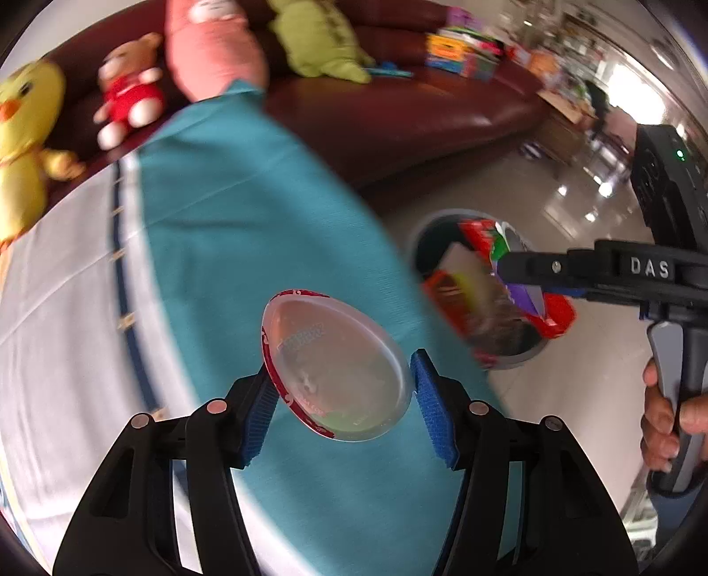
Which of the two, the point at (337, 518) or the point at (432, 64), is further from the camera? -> the point at (432, 64)
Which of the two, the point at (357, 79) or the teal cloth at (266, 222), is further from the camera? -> the point at (357, 79)
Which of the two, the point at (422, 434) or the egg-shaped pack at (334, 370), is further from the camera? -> the point at (422, 434)
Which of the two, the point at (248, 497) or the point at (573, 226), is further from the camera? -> the point at (573, 226)
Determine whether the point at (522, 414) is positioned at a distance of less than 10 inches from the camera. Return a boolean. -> false
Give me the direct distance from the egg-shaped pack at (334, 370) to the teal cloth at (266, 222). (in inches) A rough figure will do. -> 7 inches
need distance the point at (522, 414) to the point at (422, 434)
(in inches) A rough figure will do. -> 28 inches
